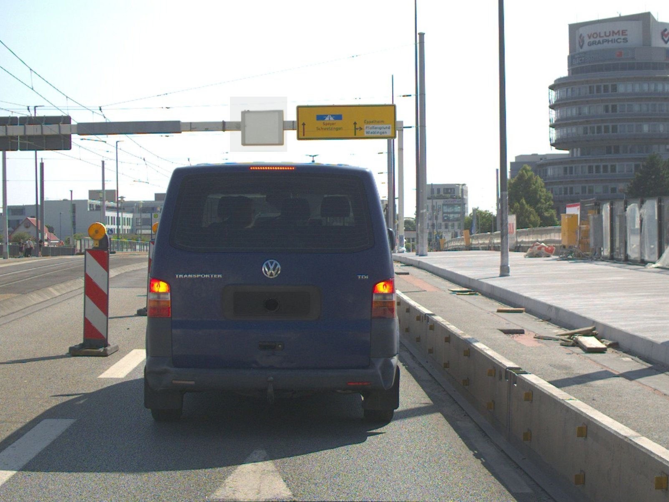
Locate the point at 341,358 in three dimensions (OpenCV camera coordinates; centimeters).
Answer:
(5, 74, 999)

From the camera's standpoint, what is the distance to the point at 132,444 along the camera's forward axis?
9847 mm

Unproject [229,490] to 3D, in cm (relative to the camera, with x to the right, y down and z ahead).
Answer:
(-61, 138, 832)

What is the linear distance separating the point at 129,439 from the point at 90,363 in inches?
206

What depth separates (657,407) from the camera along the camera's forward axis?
40.5 feet

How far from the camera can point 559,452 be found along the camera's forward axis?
8339mm

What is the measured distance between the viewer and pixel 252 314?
9.99 meters

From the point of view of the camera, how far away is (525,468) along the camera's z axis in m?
9.09

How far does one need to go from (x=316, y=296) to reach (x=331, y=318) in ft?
0.63

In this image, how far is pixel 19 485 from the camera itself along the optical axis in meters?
8.37

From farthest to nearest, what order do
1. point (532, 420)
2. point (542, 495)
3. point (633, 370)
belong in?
1. point (633, 370)
2. point (532, 420)
3. point (542, 495)

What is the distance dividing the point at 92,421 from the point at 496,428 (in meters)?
3.10

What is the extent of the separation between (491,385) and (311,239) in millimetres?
2131

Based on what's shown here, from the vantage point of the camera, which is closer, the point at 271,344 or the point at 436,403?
the point at 271,344

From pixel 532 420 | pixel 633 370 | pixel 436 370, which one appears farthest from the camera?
pixel 633 370

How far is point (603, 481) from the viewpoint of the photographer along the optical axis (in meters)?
7.20

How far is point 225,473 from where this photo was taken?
8770 millimetres

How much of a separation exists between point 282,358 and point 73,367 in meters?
5.58

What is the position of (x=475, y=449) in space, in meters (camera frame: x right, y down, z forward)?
(0.97, 1.35, 9.83)

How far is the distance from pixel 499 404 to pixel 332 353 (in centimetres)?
154

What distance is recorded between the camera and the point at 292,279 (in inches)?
391

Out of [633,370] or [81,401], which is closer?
[81,401]

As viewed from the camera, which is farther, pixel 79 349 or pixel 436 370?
pixel 79 349
